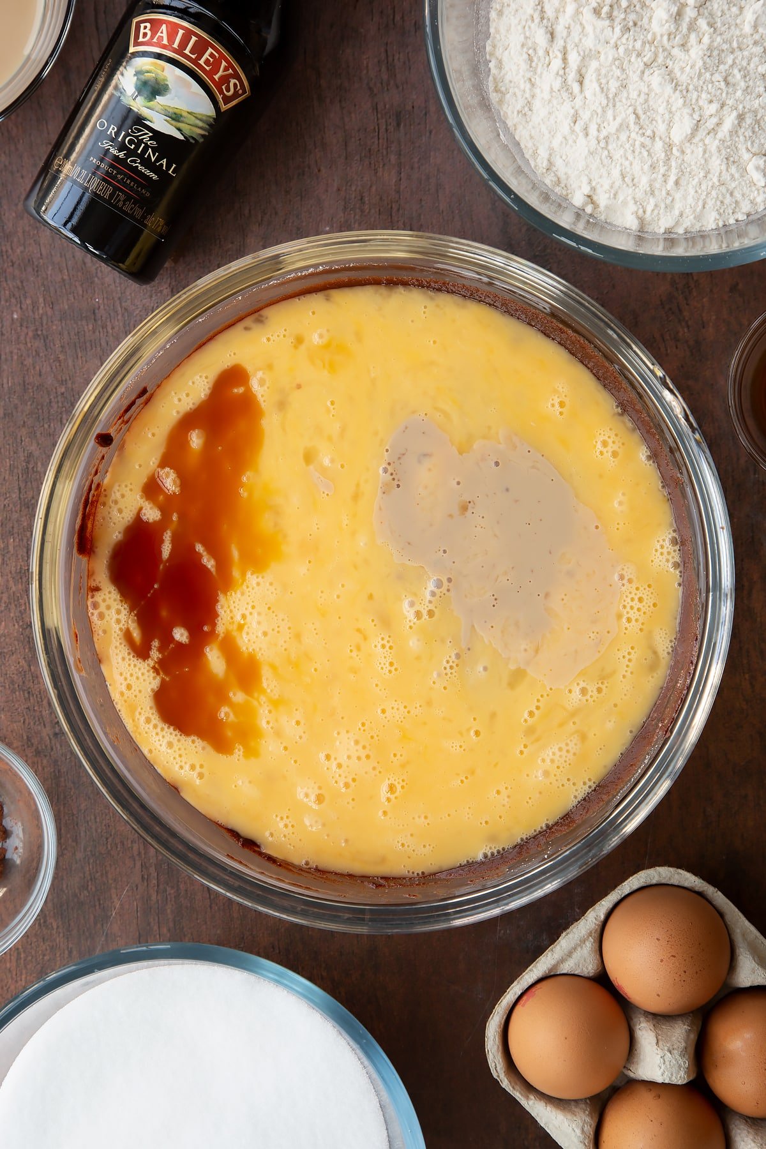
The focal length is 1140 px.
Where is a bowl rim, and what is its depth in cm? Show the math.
Position in the image: (713, 558)
Opposite edges: (323, 237), (489, 915)
Span in pixels = √((489 - 323)² + (915 - 237)²) = 698 px
Physical span ≈ 24.6 cm
Distance from the camera = focal length × physical span / span in pixels = 1140 × 24.6 / 698 = 40.2 cm
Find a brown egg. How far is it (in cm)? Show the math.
Position in the image: (666, 949)
Opposite edges: (622, 901), (711, 996)
Span in pixels = √((711 - 622)² + (996 - 901)²) = 130 px
Physical span ≈ 4.4 cm
Distance from the camera = focal length × physical span / span in pixels = 1140 × 4.4 / 130 = 38.6 cm
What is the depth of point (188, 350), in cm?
41.7
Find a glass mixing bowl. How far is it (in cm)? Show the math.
Position in the image: (215, 841)
Opposite edges: (71, 416), (685, 749)
Span in pixels = √((685 - 71)² + (749 - 416)²) = 698 px
Physical span ≈ 25.0 cm
Distance from the camera = focal length × physical span / span in pixels = 1140 × 25.0 / 698 = 40.8 cm
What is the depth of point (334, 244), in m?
0.40
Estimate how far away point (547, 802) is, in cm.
41.4
